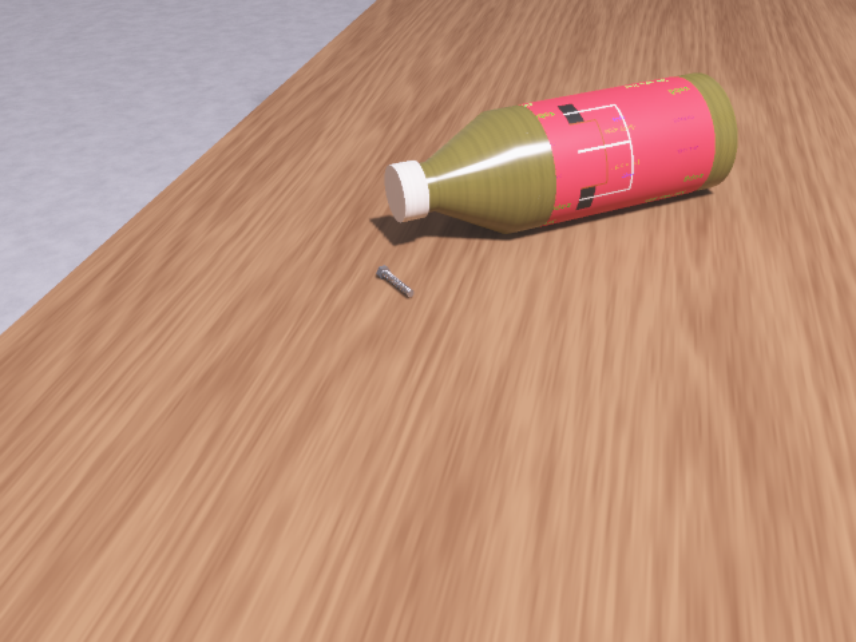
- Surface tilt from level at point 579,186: 86 degrees
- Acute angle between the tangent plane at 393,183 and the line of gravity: 1 degree
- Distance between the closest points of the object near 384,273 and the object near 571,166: 26 mm
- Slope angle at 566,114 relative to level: 22 degrees
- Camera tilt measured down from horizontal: 31 degrees
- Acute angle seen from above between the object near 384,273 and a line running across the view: 59 degrees
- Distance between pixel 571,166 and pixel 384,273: 110 mm
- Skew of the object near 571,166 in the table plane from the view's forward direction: 69 degrees
